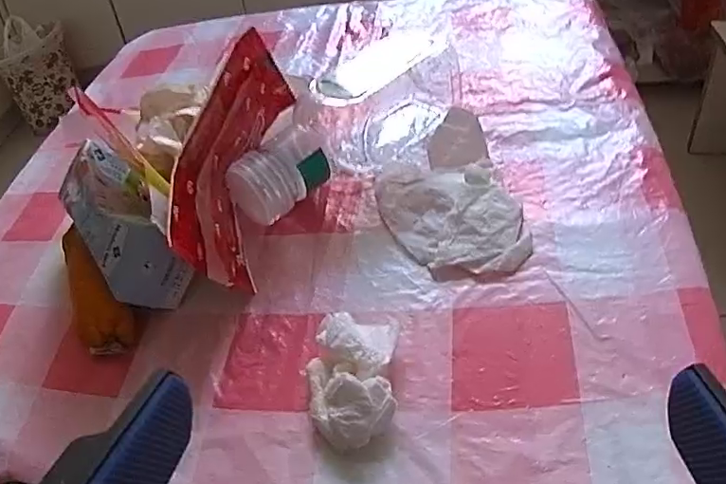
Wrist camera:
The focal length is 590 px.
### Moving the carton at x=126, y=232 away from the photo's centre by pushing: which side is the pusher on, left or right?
Right.

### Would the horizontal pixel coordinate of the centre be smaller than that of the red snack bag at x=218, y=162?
No.

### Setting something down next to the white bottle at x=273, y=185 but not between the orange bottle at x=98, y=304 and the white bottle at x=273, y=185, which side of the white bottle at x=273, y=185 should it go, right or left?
Right.

